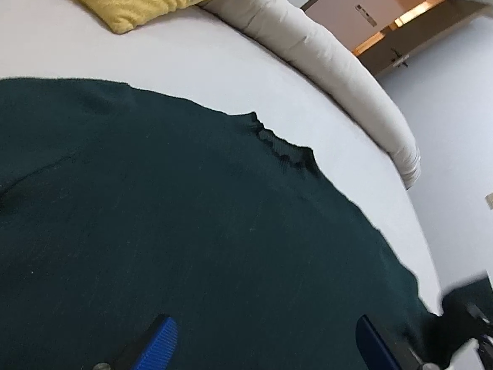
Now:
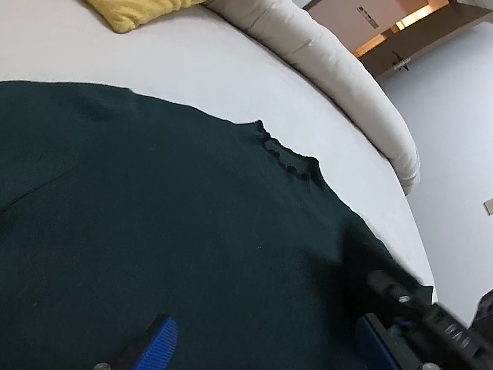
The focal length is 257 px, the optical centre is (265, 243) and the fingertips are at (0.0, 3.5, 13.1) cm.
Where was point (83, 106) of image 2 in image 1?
[82, 100]
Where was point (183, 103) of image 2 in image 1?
[178, 96]
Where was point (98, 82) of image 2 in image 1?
[97, 78]
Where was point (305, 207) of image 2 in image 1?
[300, 195]
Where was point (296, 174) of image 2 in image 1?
[289, 162]
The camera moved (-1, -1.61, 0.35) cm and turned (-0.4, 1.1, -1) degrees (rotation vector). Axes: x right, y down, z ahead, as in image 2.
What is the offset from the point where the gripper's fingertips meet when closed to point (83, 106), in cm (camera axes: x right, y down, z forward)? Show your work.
In image 1: (82, 100)
Lens distortion: too large to triangulate
Depth by eye ~ 13.7 cm
Right of the camera ~ -13.8 cm
Down from the camera ~ -10.4 cm
From the fingertips = (right, down, depth) - fingertips = (-13.8, -10.4, 13.7) - (0.0, 3.5, 13.1) = (-13.8, -13.9, 0.6) cm
If I closed now, would that point be between the fingertips? no
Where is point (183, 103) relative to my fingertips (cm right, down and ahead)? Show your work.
In image 1: (178, 96)
Lens distortion: too large to triangulate
Depth by eye ~ 22.9 cm
Right of the camera ~ -8.6 cm
Down from the camera ~ -14.6 cm
From the fingertips = (right, down, depth) - fingertips = (-8.6, -14.6, 22.9) - (0.0, 3.5, 13.1) = (-8.6, -18.1, 9.8) cm
If I closed now, would that point be between the fingertips? no
